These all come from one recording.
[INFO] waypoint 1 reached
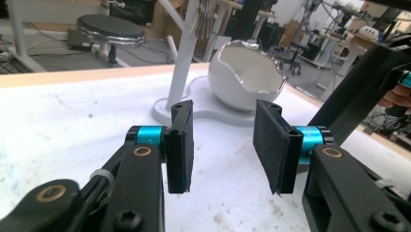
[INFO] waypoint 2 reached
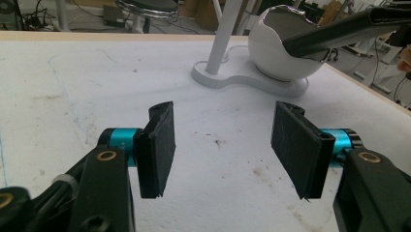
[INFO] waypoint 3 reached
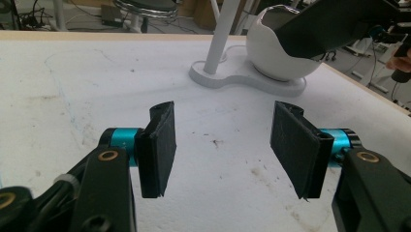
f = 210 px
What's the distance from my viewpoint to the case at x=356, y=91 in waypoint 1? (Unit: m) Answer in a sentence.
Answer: The case at x=356, y=91 in waypoint 1 sits about 0.23 m away.
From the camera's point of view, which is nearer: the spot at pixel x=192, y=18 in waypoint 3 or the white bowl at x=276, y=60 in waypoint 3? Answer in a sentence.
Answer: It looks like the white bowl at x=276, y=60 in waypoint 3 is nearer.
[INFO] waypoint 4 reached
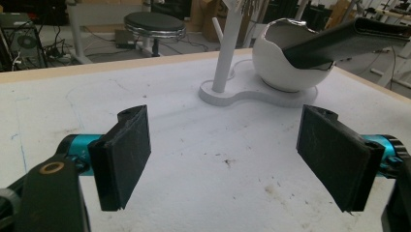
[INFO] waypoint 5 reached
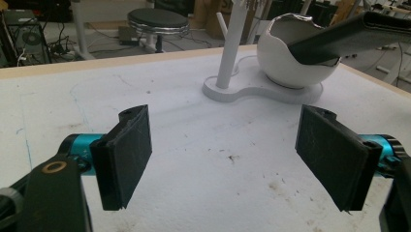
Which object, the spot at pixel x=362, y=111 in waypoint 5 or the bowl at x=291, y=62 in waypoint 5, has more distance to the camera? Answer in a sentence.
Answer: The spot at pixel x=362, y=111 in waypoint 5 is further away.
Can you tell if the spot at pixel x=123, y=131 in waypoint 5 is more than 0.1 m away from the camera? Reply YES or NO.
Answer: NO
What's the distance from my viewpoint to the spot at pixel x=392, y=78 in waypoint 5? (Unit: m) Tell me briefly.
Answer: Estimated at 2.38 m.
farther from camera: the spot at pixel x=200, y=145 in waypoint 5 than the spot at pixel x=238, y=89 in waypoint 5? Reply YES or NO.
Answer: NO
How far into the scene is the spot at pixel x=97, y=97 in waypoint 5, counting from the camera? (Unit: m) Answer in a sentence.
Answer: It's roughly 0.27 m from the lens.
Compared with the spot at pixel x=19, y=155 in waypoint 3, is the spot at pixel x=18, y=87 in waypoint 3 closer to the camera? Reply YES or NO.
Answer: NO
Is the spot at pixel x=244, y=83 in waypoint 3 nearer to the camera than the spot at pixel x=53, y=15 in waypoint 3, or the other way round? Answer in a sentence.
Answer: The closer one is the spot at pixel x=244, y=83 in waypoint 3.
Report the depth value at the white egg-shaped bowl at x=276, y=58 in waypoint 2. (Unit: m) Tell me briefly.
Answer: 0.32 m.
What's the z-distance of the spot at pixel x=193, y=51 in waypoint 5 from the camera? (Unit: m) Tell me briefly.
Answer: Maybe 0.48 m.
